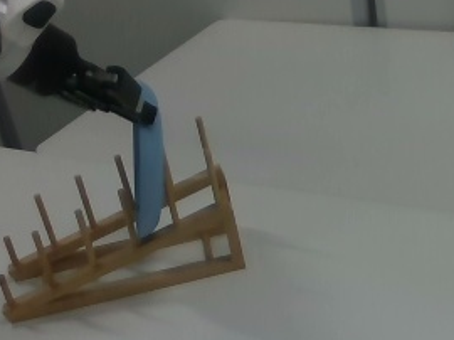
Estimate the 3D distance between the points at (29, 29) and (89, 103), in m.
0.15
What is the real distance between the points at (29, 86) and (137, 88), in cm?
11.6
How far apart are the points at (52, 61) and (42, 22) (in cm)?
5.0
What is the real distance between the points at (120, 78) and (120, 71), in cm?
0.7
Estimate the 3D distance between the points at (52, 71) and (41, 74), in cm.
1.3
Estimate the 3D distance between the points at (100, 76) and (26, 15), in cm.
10.8
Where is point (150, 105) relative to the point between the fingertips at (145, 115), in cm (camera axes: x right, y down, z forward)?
1.1, -0.8, -2.8
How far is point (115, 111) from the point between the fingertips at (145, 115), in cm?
3.6
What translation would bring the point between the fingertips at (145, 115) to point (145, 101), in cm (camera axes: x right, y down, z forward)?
0.7, -1.1, -3.3
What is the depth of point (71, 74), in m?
1.08
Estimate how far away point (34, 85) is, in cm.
107.7
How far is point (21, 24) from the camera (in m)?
1.02
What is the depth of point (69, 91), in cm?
113.4
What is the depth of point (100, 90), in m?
1.12
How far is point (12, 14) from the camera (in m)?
1.01
